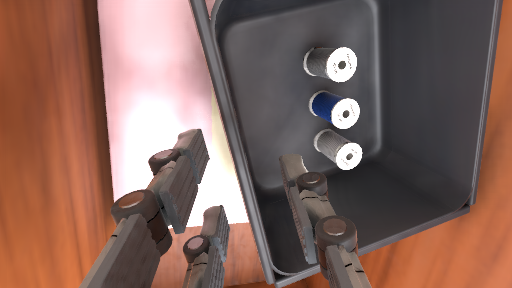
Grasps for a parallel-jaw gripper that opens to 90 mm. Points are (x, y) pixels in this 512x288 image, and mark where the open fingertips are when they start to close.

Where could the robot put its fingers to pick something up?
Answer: [[321, 85], [327, 38]]

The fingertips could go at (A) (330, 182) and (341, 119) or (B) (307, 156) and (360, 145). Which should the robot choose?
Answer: B

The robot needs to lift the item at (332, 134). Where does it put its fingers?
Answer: [[319, 164], [347, 127]]

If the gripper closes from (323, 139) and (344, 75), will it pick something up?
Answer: No

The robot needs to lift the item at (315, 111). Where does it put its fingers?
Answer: [[319, 129], [341, 83]]

